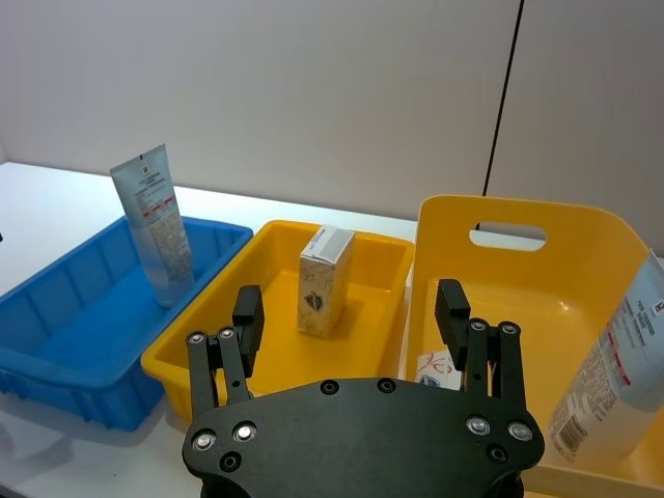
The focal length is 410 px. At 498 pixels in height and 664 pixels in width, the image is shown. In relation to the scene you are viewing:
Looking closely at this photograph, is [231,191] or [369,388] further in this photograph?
[231,191]

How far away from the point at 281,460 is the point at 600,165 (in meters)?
0.51

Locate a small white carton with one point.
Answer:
(438, 367)

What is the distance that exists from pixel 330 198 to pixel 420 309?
0.832 feet

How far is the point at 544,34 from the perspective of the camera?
41.8 cm

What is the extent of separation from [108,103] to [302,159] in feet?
1.13

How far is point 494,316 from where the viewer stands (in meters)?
0.45

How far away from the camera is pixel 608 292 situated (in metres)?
0.40

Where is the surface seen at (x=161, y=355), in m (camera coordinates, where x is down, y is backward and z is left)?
(0.086, -0.324, 0.138)

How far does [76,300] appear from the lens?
0.45 metres

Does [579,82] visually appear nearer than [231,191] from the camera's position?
Yes

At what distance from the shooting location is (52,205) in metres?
0.66

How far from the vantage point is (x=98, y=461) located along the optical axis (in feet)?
1.05

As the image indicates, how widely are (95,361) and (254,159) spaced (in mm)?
360

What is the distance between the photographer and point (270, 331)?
17.04 inches

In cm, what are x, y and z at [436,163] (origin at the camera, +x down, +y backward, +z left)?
(-11.1, -53.9, -13.5)

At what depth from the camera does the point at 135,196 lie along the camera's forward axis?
367 mm

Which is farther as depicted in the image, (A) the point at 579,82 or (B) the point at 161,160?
(A) the point at 579,82
